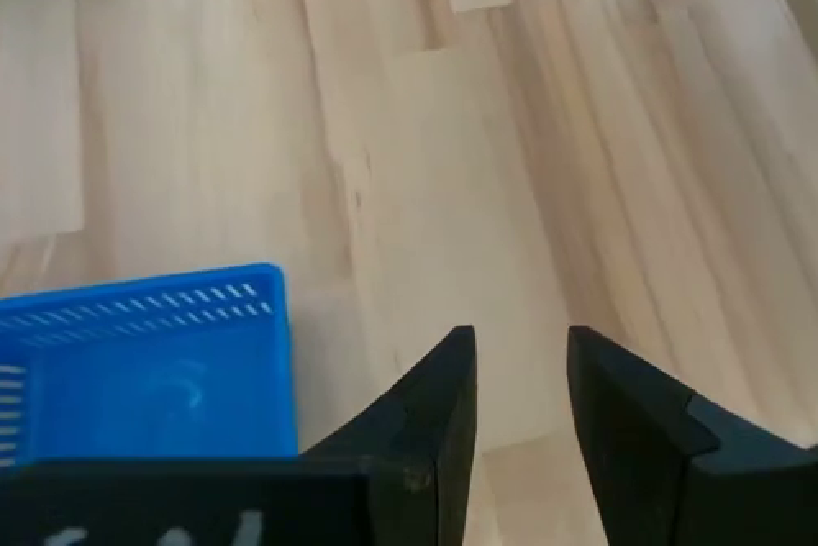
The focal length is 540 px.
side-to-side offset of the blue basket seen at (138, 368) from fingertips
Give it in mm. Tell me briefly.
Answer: Just about 183 mm left.
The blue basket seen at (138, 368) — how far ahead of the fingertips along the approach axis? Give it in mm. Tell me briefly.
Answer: Still 133 mm.
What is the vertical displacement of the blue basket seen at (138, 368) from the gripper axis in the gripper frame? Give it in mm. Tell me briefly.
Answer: Moving 92 mm down aligns it.
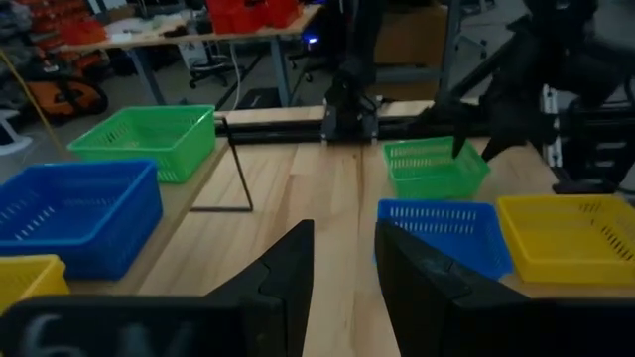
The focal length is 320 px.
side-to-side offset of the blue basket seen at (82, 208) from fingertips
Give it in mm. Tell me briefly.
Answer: Just about 275 mm left.
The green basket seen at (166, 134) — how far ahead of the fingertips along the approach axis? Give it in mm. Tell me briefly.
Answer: Still 357 mm.
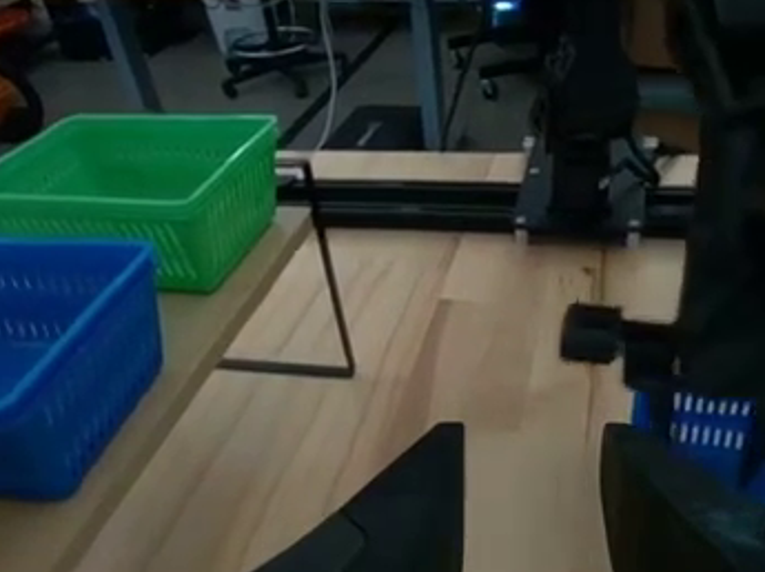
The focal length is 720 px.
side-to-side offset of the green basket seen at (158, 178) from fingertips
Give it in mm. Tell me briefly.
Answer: Just about 216 mm left.
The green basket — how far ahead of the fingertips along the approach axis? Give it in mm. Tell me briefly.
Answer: Still 370 mm.
